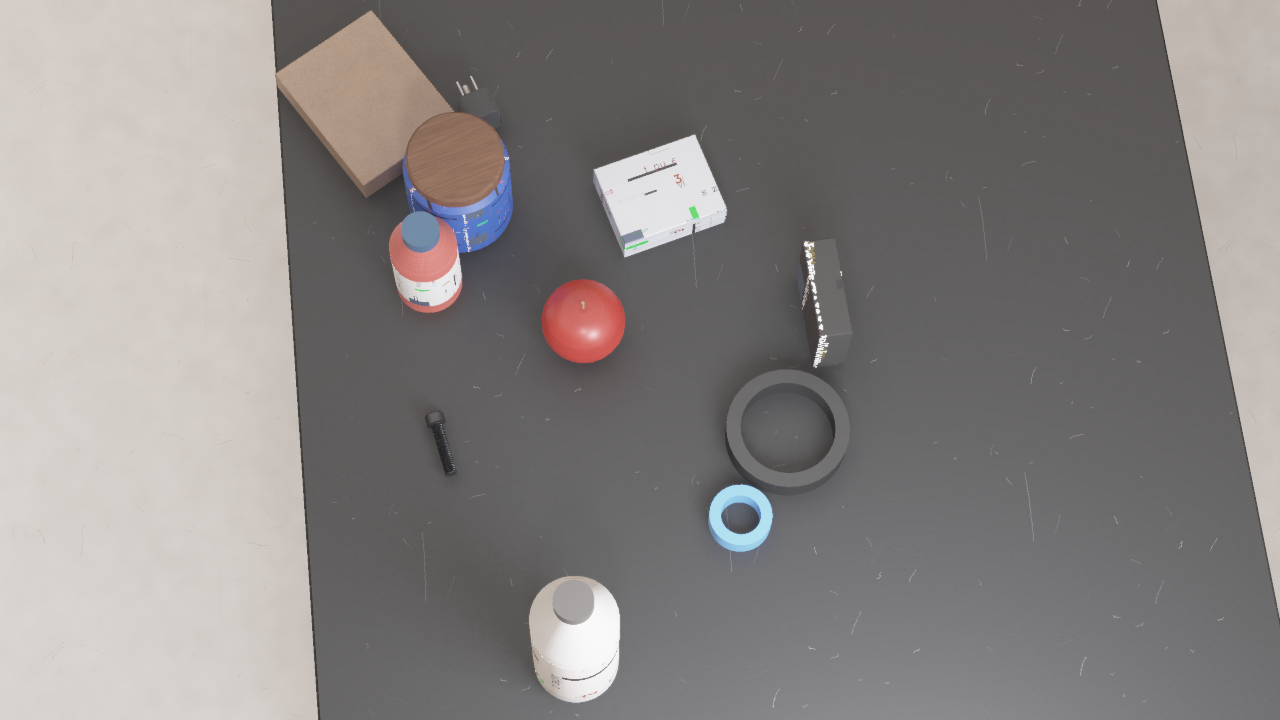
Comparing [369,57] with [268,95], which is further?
[268,95]

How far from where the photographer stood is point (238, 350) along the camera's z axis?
9.392 ft

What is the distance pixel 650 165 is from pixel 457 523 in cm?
33.8

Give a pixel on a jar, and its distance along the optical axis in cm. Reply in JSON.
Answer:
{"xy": [460, 177], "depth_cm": 197.8}

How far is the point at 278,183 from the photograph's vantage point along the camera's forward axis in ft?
9.625

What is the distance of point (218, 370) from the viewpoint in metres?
2.854

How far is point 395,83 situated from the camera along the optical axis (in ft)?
6.861

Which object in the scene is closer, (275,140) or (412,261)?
(412,261)

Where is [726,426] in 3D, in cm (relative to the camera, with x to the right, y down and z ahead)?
(6.9, 5.3, 199.6)

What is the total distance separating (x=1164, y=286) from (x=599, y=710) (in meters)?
0.587

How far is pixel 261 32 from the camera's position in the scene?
3.000 metres

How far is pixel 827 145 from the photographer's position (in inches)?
82.96

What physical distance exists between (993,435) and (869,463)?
104 millimetres

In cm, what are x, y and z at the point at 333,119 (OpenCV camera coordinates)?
(-25.5, -20.0, 207.9)

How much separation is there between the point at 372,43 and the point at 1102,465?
0.700 meters

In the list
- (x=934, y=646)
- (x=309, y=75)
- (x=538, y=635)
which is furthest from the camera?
(x=309, y=75)

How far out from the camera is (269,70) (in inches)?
117.44

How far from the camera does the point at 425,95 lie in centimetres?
208.8
